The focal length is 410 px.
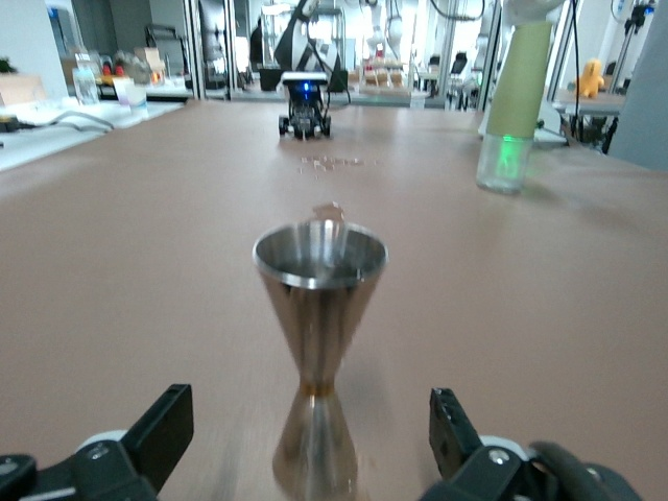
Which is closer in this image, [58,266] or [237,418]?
[237,418]

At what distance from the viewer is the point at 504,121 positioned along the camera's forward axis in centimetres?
60.2

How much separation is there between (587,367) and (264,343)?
0.22 metres

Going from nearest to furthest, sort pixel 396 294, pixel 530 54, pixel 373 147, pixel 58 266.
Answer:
pixel 396 294 → pixel 58 266 → pixel 530 54 → pixel 373 147

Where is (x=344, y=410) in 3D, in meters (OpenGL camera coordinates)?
(0.004, -0.089, -0.231)

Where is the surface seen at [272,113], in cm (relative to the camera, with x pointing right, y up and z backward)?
(-22.4, 49.3, -140.3)

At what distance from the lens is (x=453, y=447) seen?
119 millimetres

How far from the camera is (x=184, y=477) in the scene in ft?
0.63

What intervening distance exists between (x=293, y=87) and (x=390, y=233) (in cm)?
63.9

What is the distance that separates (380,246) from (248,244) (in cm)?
30.1

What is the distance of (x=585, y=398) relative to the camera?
246 mm

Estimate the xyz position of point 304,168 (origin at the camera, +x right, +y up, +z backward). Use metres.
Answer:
(-0.059, 0.154, -0.724)

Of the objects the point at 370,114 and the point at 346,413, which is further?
the point at 370,114

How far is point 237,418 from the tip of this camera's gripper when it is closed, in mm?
80

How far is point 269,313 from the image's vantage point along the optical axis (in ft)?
1.03

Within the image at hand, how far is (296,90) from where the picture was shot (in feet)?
3.14

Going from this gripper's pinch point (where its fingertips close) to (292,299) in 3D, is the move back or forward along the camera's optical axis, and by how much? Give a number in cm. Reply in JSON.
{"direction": "back", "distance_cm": 2.8}

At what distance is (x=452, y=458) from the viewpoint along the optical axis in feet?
0.40

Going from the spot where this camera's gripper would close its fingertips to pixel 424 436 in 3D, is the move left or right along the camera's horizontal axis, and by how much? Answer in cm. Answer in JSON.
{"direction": "right", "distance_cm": 5.7}

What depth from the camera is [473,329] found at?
1.002ft

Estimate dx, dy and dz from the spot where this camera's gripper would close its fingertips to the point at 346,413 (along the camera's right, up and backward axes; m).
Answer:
(0.015, -0.028, -0.065)

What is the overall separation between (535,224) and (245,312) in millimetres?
384

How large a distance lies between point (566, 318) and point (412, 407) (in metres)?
0.17

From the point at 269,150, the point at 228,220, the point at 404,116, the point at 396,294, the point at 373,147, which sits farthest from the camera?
the point at 404,116

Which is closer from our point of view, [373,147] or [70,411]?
[70,411]

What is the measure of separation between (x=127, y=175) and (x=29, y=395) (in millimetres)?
486

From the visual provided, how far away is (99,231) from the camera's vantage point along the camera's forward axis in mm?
444
